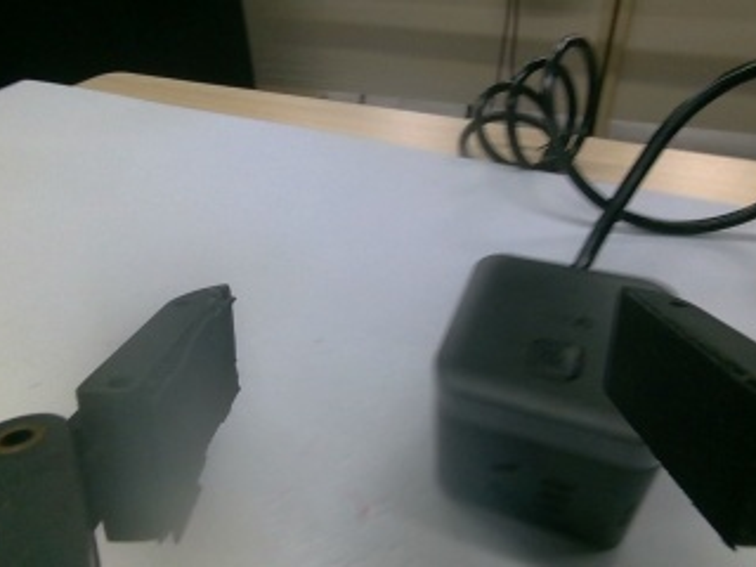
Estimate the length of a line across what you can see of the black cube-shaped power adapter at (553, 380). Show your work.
Actual span ≈ 7.6 cm
Endpoints: (528, 520), (573, 271)
Span in pixels = √((573 − 528)² + (520 − 271)²) = 253 px
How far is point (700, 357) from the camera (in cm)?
7.4
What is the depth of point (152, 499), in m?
0.069
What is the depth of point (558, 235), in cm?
26.8
